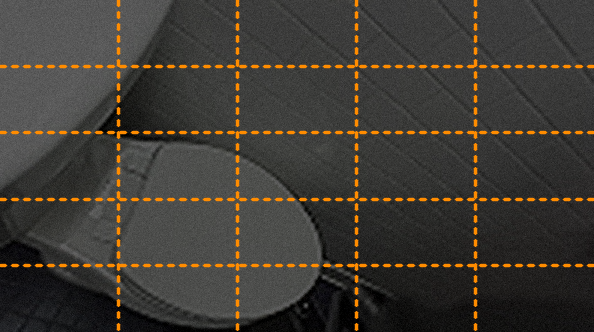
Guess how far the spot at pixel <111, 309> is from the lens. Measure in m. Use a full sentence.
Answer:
In this image, the depth of the spot at pixel <111, 309> is roughly 0.886 m.
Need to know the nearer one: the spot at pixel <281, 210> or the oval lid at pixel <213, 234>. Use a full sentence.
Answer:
When the spot at pixel <281, 210> and the oval lid at pixel <213, 234> are compared by distance to the camera, the closer is the oval lid at pixel <213, 234>.
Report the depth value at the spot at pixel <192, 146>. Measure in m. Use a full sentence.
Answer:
In camera coordinates, the spot at pixel <192, 146> has a depth of 0.711 m.
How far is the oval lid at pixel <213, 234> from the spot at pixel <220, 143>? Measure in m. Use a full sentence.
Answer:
The distance separating the oval lid at pixel <213, 234> and the spot at pixel <220, 143> is roughly 0.241 m.
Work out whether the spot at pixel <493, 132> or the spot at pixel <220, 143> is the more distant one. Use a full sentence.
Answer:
Between the spot at pixel <493, 132> and the spot at pixel <220, 143>, the object deeper in the scene is the spot at pixel <220, 143>.
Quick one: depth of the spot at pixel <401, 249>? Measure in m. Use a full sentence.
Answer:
The distance between the camera and the spot at pixel <401, 249> comes out to 1.048 m.
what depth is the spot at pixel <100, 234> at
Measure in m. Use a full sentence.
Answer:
The spot at pixel <100, 234> is at a depth of 0.561 m.
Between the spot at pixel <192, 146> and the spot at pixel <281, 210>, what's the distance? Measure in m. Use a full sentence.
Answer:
Between the spot at pixel <192, 146> and the spot at pixel <281, 210>, the distance is 0.257 m.
